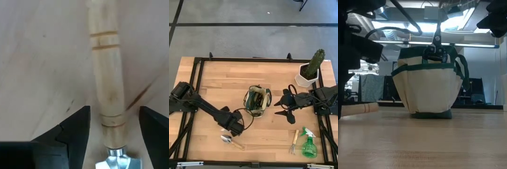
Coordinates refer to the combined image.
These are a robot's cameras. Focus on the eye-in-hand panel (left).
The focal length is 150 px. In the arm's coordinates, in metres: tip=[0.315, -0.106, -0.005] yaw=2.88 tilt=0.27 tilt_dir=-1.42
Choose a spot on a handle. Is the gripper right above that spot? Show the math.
Handle: pixel (107, 84)
Going straight down, the gripper lands at: (114, 112)
Offset right in the image: about -0.004 m
Offset up in the image: about 0.021 m
Image right, in the arm's axes = (cos(yaw), sin(yaw)) = (cos(2.88), sin(2.88)) = (-0.966, 0.259)
Image up, in the arm's axes = (-sin(yaw), cos(yaw)) = (-0.259, -0.966)
Move = offset right * image right + offset up * image up = -0.004 * (-0.966, 0.259) + 0.021 * (-0.259, -0.966) = (-0.002, -0.021) m
New position = tip + move = (0.315, -0.106) + (-0.002, -0.021) = (0.313, -0.127) m
Distance to move = sqrt((-0.002)^2 + (-0.021)^2) = 0.021 m
Lined up (within 0.02 m)? 0.021 >= 0.02, so no
